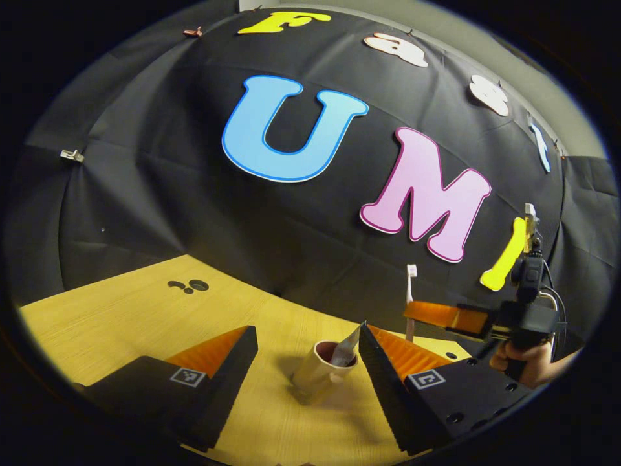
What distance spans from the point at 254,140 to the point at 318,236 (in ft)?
1.05

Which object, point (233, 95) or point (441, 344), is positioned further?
point (441, 344)

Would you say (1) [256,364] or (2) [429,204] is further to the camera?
(2) [429,204]

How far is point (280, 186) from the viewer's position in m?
0.49

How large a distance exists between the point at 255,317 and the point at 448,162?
68.1 cm

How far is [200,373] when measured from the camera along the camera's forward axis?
0.06 m

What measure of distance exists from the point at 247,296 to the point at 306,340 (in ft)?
0.68

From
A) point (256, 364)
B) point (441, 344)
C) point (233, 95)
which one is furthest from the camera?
point (441, 344)

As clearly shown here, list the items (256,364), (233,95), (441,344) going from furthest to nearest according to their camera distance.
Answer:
1. (441,344)
2. (233,95)
3. (256,364)

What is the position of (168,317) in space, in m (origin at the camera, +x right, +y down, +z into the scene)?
(-0.267, 0.178, 0.292)

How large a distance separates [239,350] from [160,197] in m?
0.58

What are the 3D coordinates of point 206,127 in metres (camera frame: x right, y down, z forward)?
(-0.283, -0.328, 0.447)

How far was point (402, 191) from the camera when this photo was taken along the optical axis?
478 millimetres

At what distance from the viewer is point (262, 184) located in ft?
1.60

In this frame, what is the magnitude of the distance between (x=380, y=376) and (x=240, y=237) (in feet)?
1.67

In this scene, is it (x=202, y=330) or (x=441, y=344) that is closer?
(x=202, y=330)

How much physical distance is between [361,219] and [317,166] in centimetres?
18.2

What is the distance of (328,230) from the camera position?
0.51m

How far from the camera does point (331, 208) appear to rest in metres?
0.50

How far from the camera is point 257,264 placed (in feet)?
1.81

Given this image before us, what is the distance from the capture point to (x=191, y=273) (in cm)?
48.8

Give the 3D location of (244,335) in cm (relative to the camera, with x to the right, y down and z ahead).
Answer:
(-4.5, 7.9, 12.0)

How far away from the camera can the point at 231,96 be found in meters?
0.42
